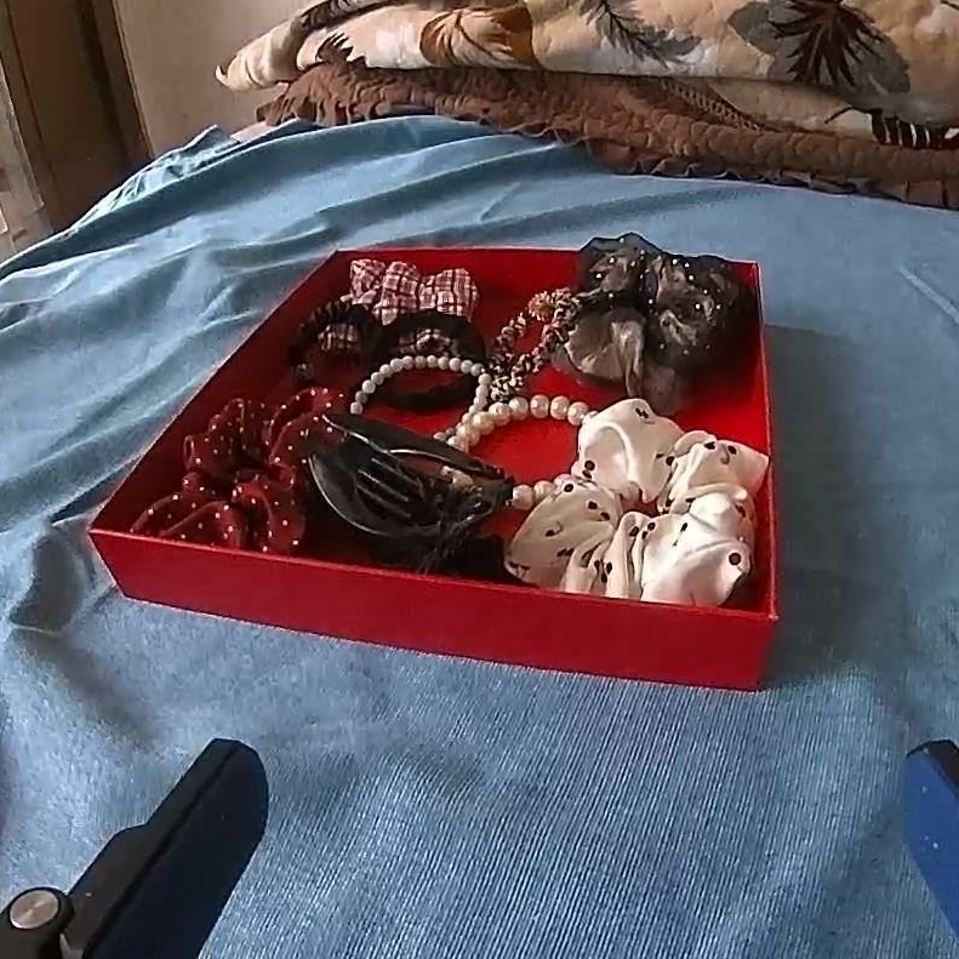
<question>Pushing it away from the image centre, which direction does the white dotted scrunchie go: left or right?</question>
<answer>right</answer>
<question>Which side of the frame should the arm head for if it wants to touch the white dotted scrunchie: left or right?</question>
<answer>right</answer>
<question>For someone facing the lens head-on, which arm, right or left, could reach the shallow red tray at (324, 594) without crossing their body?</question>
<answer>right</answer>
